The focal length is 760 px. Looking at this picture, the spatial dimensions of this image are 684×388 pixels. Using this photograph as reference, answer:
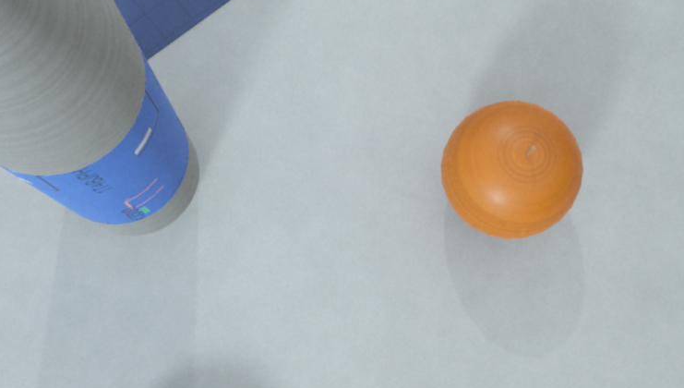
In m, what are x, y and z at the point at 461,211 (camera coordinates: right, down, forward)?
(0.064, 0.009, 0.412)

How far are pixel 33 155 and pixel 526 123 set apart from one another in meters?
0.241

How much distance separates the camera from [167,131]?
0.353 meters

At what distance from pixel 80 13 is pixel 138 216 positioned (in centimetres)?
16.4

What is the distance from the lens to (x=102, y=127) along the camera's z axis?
278 mm

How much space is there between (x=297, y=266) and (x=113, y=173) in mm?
151

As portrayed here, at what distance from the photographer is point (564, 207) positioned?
0.402 meters

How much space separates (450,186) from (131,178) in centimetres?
16.8

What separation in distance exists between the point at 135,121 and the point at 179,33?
182 millimetres

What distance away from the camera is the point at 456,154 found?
1.329 ft

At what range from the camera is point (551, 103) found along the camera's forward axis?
1.540ft

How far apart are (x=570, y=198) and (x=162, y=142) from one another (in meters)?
0.210

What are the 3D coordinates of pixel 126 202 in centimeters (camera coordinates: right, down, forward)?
(-10.3, 0.4, 36.4)

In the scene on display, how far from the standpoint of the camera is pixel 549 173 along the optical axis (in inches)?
15.32

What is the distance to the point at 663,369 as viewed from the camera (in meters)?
0.438

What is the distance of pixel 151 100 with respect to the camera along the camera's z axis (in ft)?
1.042

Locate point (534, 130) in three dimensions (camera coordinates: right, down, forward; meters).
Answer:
(0.099, -0.032, 0.393)

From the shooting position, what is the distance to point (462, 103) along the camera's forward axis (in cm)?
46.7
